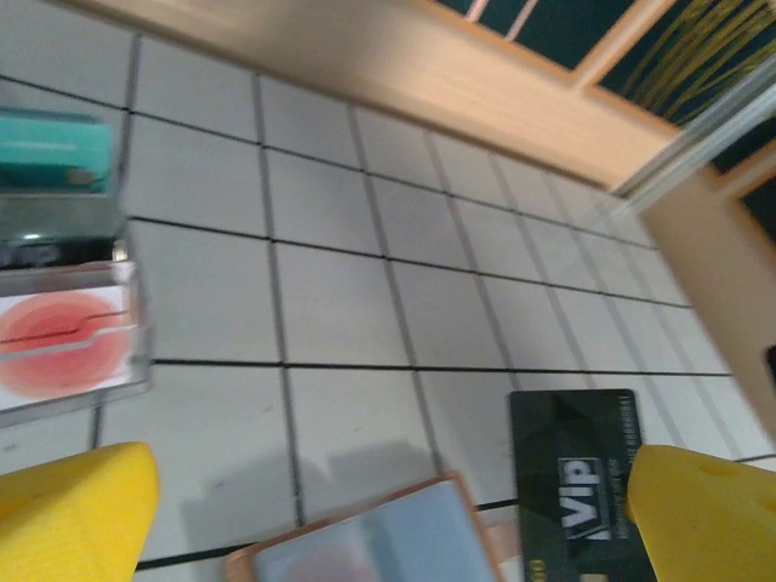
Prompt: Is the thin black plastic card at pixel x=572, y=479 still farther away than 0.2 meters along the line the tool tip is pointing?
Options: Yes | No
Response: No

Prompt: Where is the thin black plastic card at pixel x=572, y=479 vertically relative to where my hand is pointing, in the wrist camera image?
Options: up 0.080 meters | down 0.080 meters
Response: down 0.080 meters

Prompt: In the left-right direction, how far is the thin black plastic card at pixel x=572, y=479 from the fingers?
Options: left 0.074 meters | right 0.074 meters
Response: right 0.074 meters

